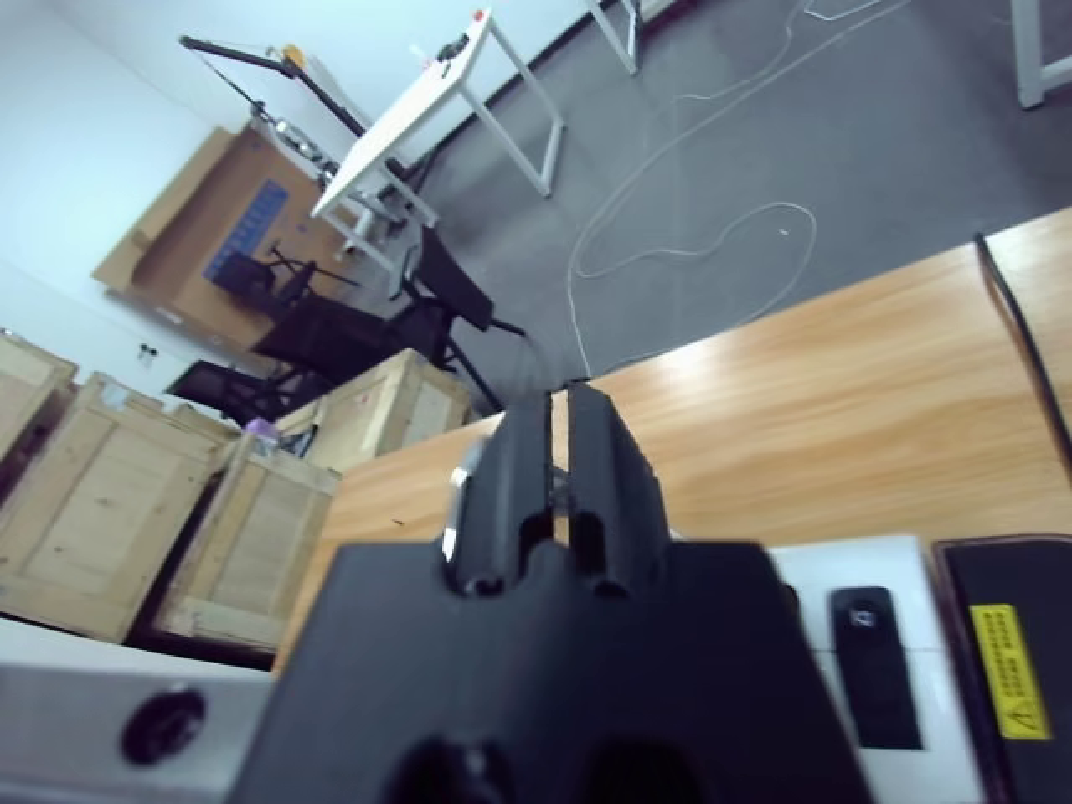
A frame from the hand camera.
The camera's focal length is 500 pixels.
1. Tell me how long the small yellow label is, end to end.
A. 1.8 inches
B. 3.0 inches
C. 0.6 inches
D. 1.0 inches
A.
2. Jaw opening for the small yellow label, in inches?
0.6 inches.
